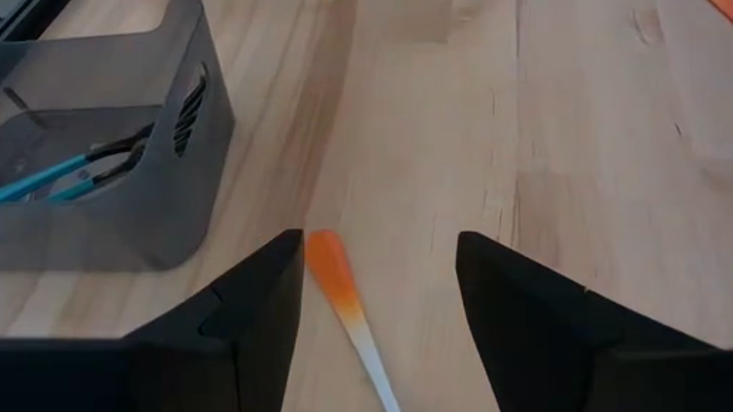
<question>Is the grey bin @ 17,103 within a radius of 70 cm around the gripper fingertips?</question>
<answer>yes</answer>
